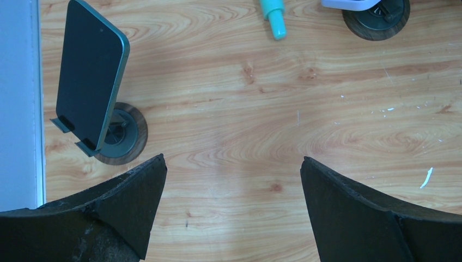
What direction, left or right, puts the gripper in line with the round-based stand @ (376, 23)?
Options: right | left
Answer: right
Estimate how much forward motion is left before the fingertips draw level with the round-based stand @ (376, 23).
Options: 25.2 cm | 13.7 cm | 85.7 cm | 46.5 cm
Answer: 25.2 cm
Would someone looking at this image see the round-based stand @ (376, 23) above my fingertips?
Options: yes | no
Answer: yes
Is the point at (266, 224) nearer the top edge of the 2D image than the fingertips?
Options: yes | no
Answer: no
